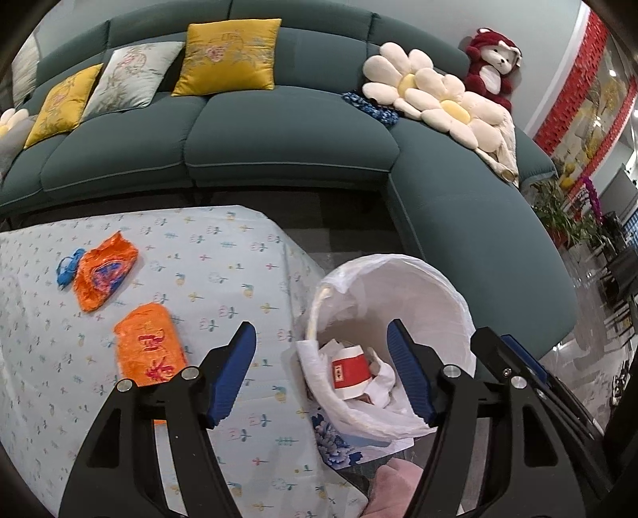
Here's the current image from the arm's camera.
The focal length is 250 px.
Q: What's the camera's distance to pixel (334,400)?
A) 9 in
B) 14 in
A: A)
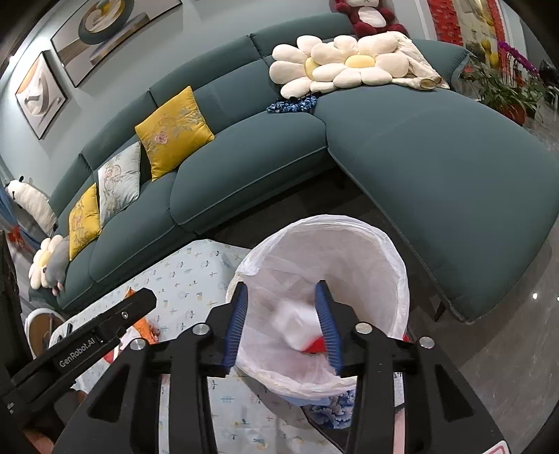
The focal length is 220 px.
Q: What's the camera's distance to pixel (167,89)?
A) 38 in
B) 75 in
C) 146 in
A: A)
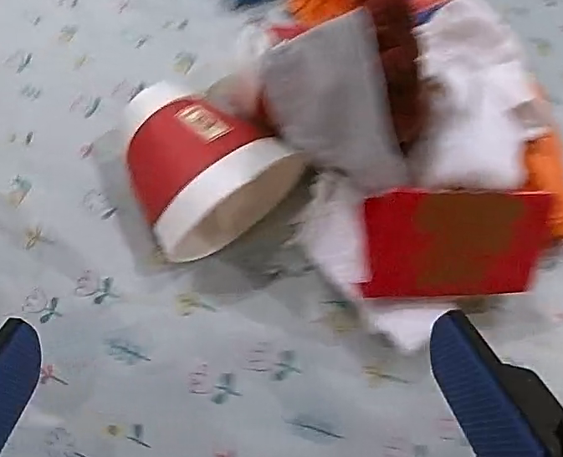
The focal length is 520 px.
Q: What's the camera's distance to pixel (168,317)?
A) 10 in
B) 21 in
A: A)
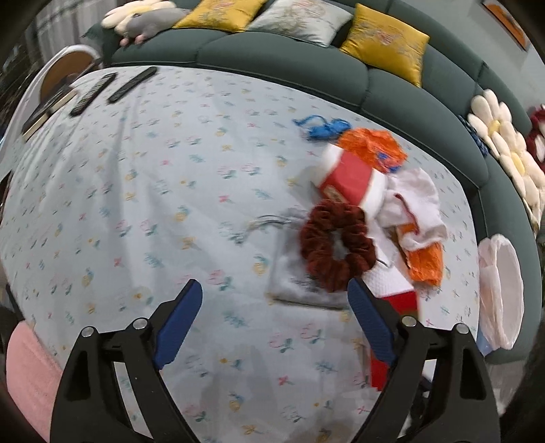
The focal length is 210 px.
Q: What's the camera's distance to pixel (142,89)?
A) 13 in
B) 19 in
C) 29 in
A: A)
